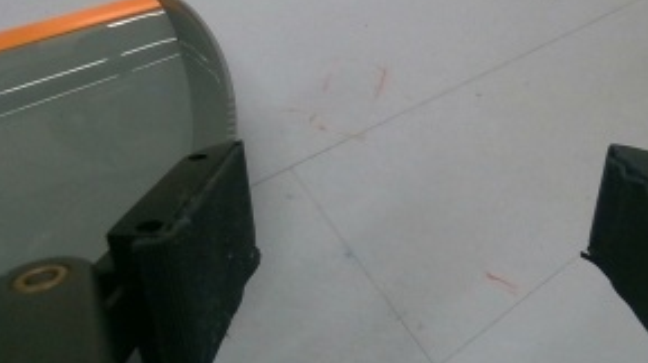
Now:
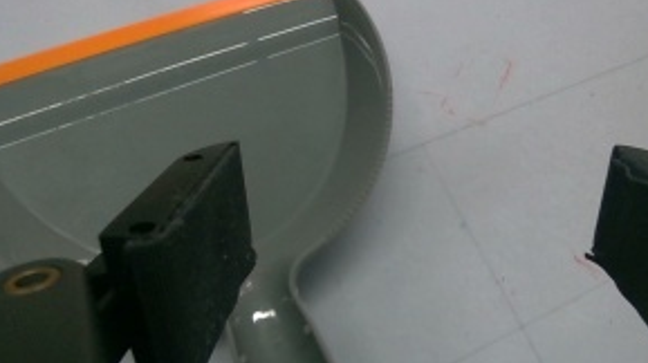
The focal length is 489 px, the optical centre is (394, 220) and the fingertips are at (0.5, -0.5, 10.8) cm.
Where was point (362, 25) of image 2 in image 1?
[203, 43]
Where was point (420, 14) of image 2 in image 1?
[276, 28]
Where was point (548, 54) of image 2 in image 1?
[425, 59]
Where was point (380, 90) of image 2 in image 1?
[224, 111]
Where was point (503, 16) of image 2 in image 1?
[371, 24]
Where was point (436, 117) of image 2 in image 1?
[304, 136]
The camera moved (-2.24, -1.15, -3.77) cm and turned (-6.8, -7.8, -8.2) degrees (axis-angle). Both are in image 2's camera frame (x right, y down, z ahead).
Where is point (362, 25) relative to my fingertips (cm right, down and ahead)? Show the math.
Match in image 1: (203, 43)
Lens distortion: small
With the camera's turn undone = (203, 43) rotated by (6.8, 7.8, 8.2) degrees = (299, -39)
Shift in y = -39 − 25 = -64 px
Pixels from centre = -39 − 220 = -259 px
Depth = (focal length × move down − pixels from centre × move ahead) / shift = (489 × (-1.15) − (-259) × (-3.77)) / (-64) = (-562.35 − 976.43) / (-64) = -1538.78 / (-64) = 24.0 cm
Right of the camera = (x − centre x) × depth / focal length = (362 − 394) × 24.0 / 489 = -1.6 cm
Down from the camera = (y − centre y) × depth / focal length = (25 − 220) × 24.0 / 489 = -9.6 cm
From the fingertips = (right, down, depth) − fingertips = (-1.6, -9.6, 24.0) − (0.5, -0.5, 10.8) = (-2.1, -9.1, 13.2) cm
Between the fingers? no
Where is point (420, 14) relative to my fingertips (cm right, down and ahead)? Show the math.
Match in image 1: (276, 28)
Lens distortion: small
With the camera's turn undone = (276, 28) rotated by (6.8, 7.8, 8.2) degrees = (373, -49)
Shift in y = -49 − 14 = -63 px
Pixels from centre = -49 − 220 = -269 px
Depth = (focal length × move down − pixels from centre × move ahead) / shift = (489 × (-1.15) − (-269) × (-3.77)) / (-63) = (-562.35 − 1014.13) / (-63) = -1576.48 / (-63) = 25.0 cm
Right of the camera = (x − centre x) × depth / focal length = (420 − 394) × 25.0 / 489 = 1.3 cm
Down from the camera = (y − centre y) × depth / focal length = (14 − 220) × 25.0 / 489 = -10.5 cm
From the fingertips = (right, down, depth) − fingertips = (1.3, -10.5, 25.0) − (0.5, -0.5, 10.8) = (0.8, -10.0, 14.2) cm
Between the fingers? no
